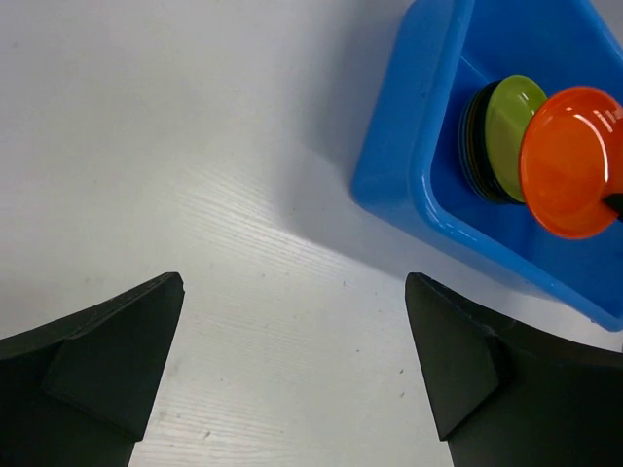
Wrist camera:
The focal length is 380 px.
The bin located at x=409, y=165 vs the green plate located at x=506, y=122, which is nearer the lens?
That's the bin.

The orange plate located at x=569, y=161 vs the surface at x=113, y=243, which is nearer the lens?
That's the surface at x=113, y=243.

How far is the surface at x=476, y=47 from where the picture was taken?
The surface at x=476, y=47 sits about 46.5 cm away.

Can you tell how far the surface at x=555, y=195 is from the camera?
Close to 39.5 cm.

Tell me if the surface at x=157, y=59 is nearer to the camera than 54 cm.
yes

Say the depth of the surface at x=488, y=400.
Roughly 8.4 cm from the viewpoint.

